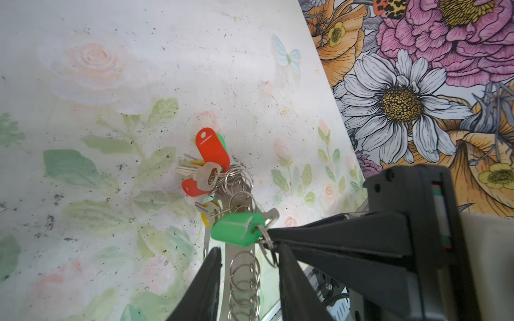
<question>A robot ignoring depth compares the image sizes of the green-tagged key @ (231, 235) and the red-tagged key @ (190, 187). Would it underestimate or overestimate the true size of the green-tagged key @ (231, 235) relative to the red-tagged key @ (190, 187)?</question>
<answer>overestimate</answer>
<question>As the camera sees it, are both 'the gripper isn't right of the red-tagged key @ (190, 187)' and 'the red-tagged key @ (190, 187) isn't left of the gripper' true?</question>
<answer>no</answer>
